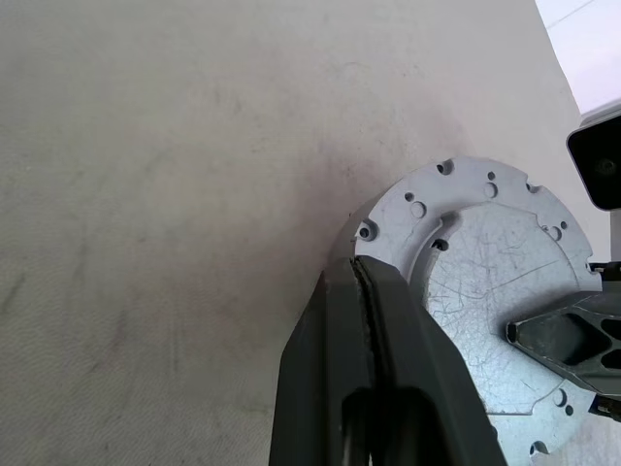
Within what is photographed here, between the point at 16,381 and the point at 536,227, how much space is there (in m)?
0.146

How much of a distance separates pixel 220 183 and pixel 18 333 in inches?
2.73

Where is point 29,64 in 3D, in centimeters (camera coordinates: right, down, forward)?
(-7.6, -4.6, 10.1)

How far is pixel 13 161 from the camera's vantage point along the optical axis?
9.3 centimetres

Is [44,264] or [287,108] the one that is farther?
[287,108]

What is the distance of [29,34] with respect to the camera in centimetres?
10.3

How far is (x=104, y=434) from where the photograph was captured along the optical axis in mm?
90

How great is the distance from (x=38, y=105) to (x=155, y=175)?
34 mm

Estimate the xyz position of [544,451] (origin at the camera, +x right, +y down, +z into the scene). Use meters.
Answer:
(0.065, 0.061, 0.106)

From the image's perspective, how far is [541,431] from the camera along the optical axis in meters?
0.106

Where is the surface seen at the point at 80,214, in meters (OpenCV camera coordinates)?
(-0.061, -0.006, 0.099)

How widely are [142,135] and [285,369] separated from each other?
8.9cm

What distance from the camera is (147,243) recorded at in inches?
4.28

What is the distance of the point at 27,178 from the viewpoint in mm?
94

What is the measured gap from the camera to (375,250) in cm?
10.8

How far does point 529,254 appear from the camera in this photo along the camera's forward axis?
0.119 metres

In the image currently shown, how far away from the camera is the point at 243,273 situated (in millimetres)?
125

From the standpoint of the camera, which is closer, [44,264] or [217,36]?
[44,264]

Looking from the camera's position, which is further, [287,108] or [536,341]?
[287,108]

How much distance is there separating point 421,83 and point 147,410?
22.7cm

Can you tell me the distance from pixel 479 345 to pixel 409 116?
0.149m
